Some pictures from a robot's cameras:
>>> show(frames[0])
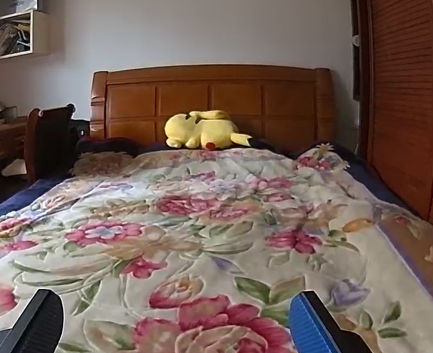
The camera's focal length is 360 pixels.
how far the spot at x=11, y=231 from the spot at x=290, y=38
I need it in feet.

5.8 ft

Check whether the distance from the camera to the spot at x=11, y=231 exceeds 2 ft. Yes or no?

yes

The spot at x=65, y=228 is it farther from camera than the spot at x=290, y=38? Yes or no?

no

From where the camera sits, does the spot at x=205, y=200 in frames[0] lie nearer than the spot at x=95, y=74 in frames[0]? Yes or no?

yes

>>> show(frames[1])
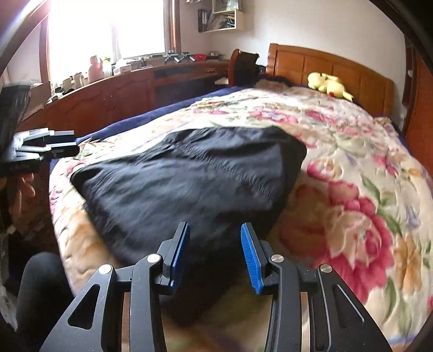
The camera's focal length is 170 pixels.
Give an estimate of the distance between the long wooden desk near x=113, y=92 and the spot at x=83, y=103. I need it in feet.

0.8 ft

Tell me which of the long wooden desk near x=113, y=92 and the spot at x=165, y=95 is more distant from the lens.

the spot at x=165, y=95

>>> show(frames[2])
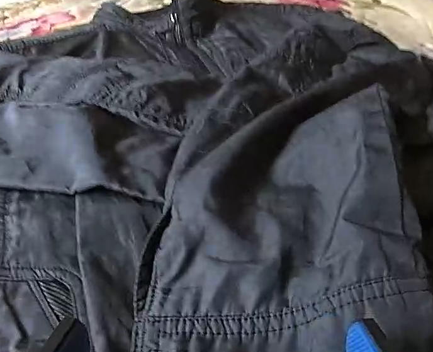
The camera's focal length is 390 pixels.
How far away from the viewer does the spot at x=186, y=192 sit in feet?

0.6 ft

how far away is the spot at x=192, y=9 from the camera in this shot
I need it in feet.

1.5 ft

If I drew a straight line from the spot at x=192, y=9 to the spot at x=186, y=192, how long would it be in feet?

1.1 ft

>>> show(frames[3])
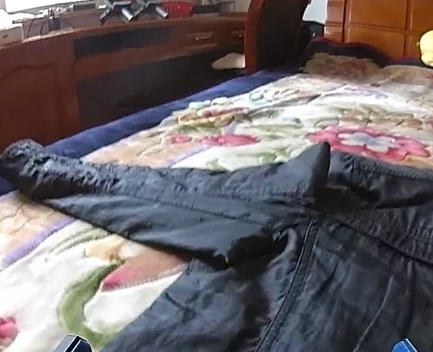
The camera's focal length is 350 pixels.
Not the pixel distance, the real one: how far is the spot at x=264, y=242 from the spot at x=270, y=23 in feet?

3.6 ft

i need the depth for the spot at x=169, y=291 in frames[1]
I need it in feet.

0.2 ft

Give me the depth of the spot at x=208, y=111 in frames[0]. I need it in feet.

6.7 ft

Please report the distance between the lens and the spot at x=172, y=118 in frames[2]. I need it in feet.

0.9 ft

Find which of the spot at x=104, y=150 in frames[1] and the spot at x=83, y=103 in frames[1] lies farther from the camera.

the spot at x=83, y=103 in frames[1]

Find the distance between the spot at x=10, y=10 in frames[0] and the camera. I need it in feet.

6.0 ft

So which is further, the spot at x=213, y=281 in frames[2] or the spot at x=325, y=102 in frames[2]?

the spot at x=325, y=102 in frames[2]

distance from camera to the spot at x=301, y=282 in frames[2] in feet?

0.5 ft

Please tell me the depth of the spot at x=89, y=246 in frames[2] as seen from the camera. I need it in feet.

0.6 ft

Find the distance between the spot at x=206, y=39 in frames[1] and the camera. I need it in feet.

5.1 ft

